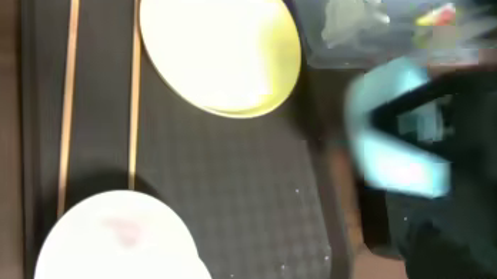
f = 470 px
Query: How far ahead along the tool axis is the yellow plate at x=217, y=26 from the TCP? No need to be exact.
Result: about 40 centimeters
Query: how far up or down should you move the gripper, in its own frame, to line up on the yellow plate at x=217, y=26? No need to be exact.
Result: 10 centimeters down
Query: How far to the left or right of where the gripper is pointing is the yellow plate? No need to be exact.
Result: 3 centimeters to the right
